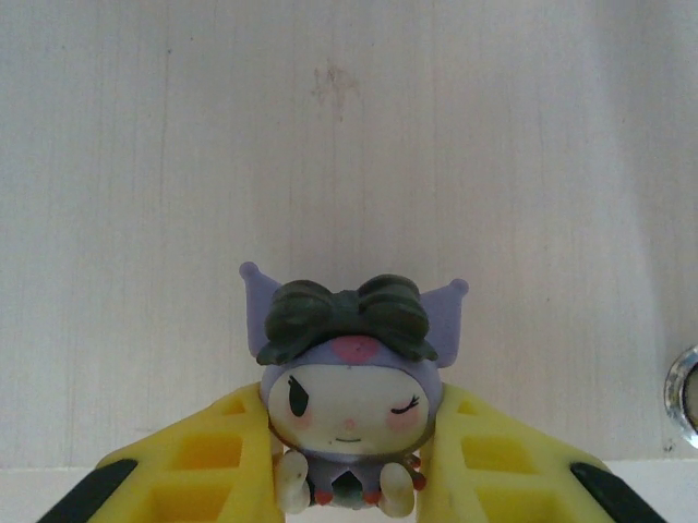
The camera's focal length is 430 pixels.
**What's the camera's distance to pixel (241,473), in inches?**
The depth is 2.4 in.

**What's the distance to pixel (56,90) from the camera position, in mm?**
The depth is 122 mm.

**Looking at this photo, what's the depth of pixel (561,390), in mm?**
Pixel (561,390) sits about 120 mm away.

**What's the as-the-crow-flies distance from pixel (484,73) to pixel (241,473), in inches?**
Around 4.8 in.

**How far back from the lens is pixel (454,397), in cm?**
It's 8.6 cm away.

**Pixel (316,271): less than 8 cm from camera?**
No

